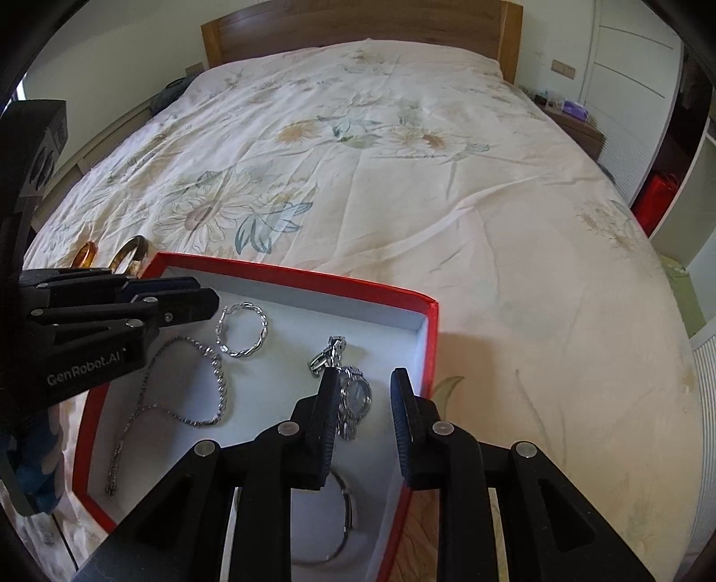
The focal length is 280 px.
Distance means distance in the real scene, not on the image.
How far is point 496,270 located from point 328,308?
0.399 feet

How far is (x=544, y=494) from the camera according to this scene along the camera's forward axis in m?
0.05

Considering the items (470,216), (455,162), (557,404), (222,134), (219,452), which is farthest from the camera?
(222,134)

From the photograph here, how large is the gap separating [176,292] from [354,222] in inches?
5.90

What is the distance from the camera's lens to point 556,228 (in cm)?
20.2

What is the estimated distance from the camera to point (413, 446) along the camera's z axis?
0.234ft

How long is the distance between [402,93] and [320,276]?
0.57 meters

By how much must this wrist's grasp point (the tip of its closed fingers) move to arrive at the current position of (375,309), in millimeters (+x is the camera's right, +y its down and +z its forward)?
(5, -34, 33)

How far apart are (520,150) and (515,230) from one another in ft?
0.73

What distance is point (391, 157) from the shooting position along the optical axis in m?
0.28

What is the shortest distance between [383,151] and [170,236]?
0.865 feet

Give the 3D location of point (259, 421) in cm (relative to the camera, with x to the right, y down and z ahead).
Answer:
(-6.3, 6.9, 14.6)

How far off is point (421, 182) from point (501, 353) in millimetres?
179

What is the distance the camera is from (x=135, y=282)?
0.388 ft

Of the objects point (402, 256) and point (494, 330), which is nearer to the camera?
point (494, 330)

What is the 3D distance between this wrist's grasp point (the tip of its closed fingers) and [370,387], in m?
0.03

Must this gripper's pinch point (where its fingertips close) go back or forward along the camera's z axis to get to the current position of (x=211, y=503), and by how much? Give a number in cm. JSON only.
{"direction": "back", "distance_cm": 8.5}

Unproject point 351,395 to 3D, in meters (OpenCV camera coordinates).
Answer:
(-0.007, 0.049, 0.146)

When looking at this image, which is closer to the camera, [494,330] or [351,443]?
[351,443]

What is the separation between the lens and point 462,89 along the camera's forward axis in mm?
557

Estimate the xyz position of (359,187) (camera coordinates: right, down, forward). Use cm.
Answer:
(-0.5, -11.4, 25.0)

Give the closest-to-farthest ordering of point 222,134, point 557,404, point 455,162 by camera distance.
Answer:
point 557,404, point 455,162, point 222,134

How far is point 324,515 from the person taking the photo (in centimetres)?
11.8

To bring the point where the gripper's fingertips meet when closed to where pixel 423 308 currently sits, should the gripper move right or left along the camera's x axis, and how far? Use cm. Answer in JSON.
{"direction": "right", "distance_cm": 3.1}

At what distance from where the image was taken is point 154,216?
258 mm

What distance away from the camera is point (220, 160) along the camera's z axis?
0.33 meters

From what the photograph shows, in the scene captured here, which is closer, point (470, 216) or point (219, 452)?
point (219, 452)
